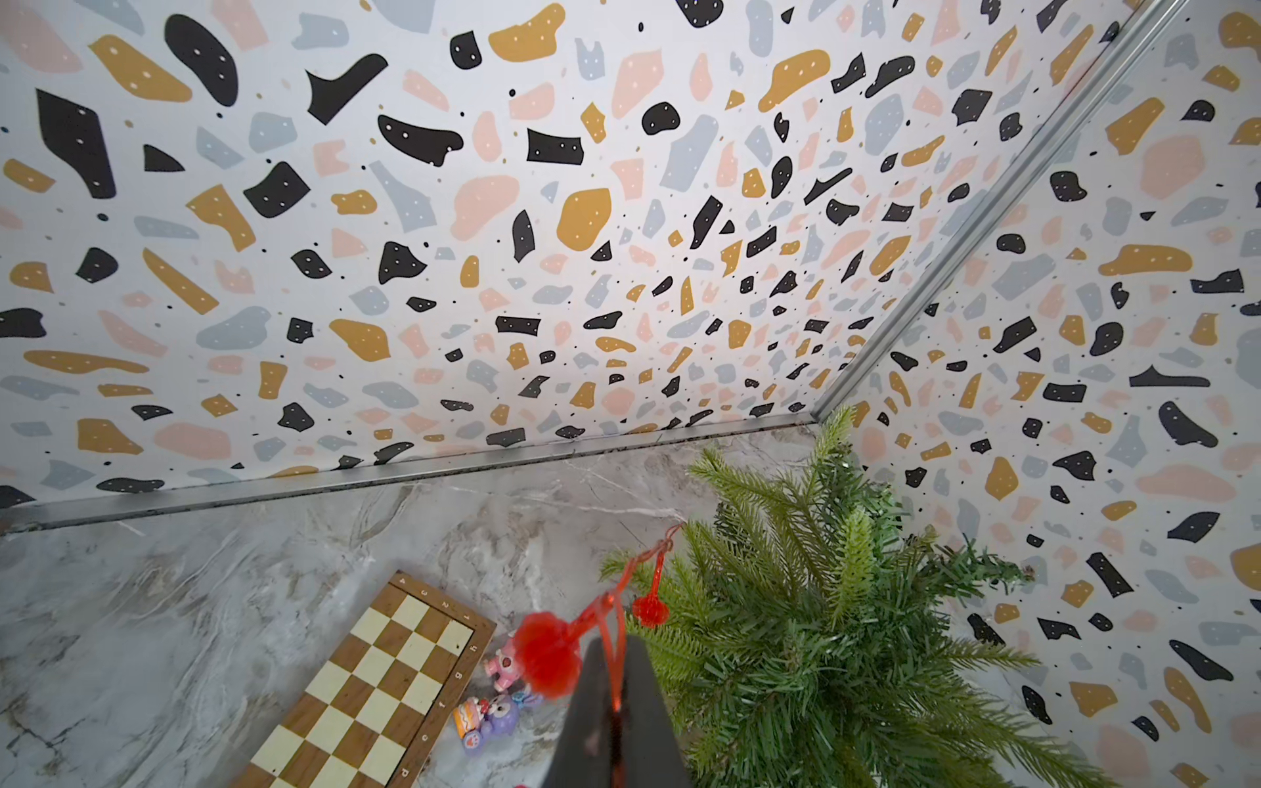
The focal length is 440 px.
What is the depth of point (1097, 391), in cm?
58.8
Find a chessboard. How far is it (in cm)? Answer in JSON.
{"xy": [356, 734], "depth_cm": 37.6}
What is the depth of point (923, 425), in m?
0.787
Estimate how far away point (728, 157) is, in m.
0.462
